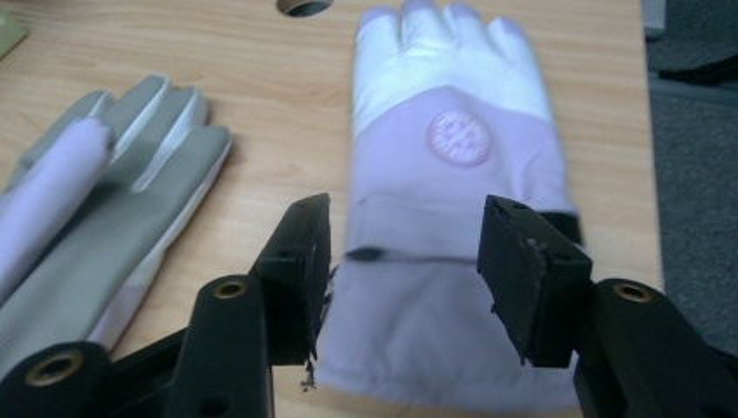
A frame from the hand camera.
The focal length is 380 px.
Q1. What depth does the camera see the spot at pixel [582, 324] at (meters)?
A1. 0.070 meters

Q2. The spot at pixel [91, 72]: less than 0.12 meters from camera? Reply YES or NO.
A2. NO

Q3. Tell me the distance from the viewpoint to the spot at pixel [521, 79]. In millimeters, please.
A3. 197 millimeters

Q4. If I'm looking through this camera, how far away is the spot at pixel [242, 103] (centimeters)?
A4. 25.7 centimeters

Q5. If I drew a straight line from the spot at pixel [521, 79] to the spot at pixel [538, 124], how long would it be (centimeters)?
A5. 3.0 centimeters

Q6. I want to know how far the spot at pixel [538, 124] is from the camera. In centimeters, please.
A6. 18.4 centimeters

